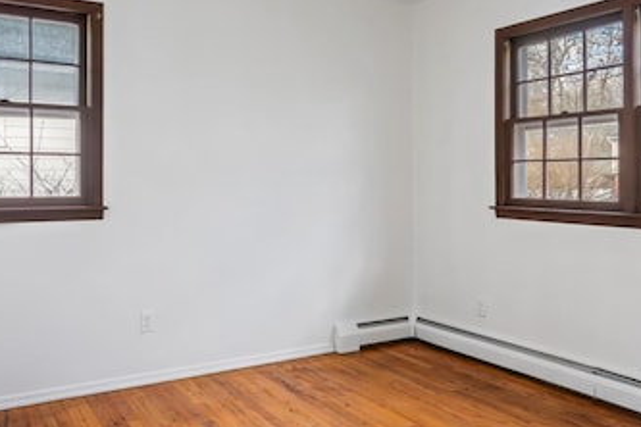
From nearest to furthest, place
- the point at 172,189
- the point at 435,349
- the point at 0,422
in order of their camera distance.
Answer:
the point at 0,422, the point at 172,189, the point at 435,349

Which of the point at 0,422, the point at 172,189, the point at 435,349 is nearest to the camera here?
the point at 0,422

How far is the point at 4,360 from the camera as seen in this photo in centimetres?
372

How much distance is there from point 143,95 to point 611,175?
2876 mm

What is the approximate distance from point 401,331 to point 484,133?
66.1 inches

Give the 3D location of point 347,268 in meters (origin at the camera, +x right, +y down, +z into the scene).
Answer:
(0.21, 0.41, 4.96)

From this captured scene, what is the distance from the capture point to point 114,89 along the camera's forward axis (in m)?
3.95

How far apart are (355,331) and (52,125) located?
2500 mm

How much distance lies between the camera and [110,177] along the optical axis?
3964 millimetres

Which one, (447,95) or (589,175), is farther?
(447,95)

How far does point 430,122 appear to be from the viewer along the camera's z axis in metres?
5.08

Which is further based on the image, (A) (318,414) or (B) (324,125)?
(B) (324,125)

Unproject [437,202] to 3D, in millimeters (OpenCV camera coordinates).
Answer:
(914, -87, 5057)

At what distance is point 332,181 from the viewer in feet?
15.9

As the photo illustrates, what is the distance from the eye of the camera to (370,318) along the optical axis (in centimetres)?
509

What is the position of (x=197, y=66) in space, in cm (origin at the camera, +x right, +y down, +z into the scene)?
(-79, -96, 424)

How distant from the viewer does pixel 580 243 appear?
3943 mm

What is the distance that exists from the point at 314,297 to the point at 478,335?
119cm

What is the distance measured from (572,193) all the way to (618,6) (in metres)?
1.16

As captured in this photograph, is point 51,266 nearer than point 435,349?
Yes

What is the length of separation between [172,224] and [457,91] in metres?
2.27

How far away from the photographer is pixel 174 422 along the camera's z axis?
353 cm

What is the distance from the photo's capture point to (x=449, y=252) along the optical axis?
496 centimetres
